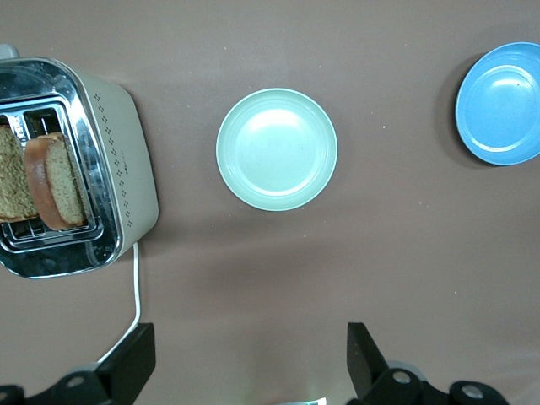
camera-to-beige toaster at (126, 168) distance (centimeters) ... 43
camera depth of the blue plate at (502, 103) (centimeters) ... 55
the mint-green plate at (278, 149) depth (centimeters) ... 55
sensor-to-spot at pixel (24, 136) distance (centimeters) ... 36
